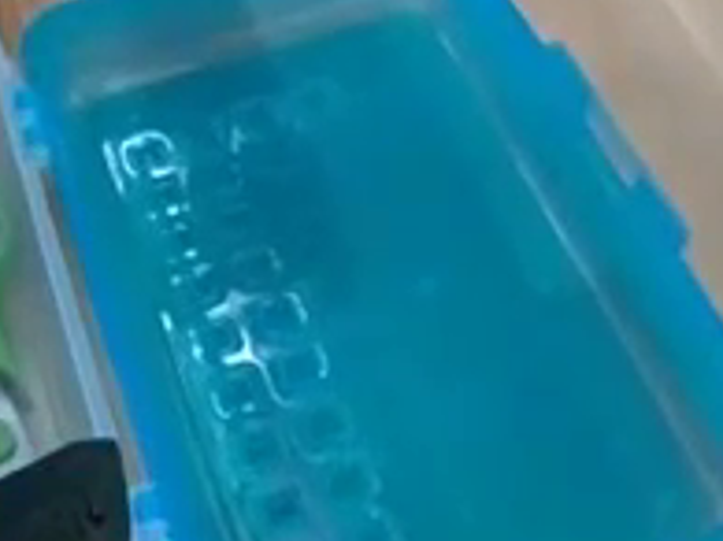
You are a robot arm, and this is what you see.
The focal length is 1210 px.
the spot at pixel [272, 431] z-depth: 12in.
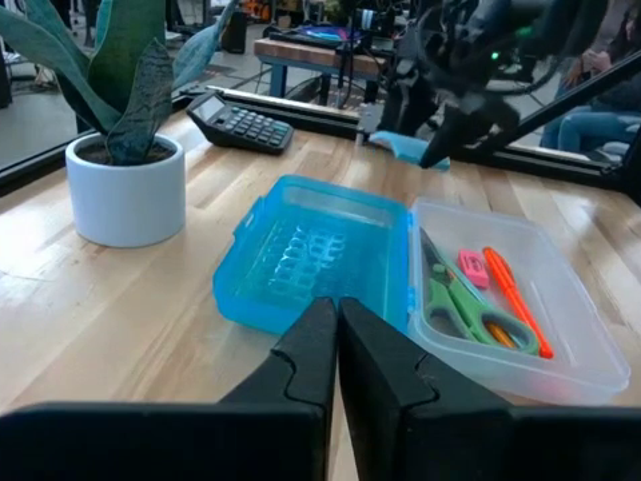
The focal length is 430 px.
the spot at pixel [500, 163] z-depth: 29in.
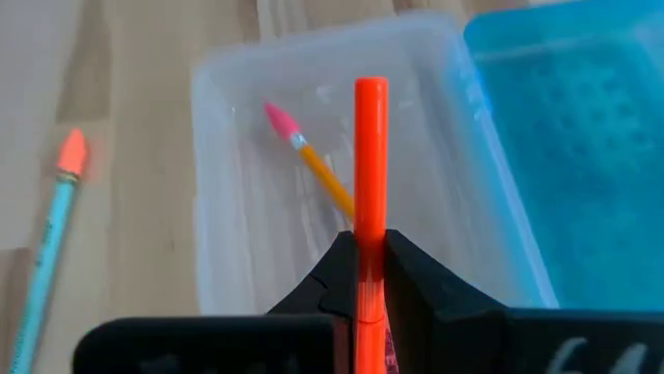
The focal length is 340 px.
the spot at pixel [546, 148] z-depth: 7in.
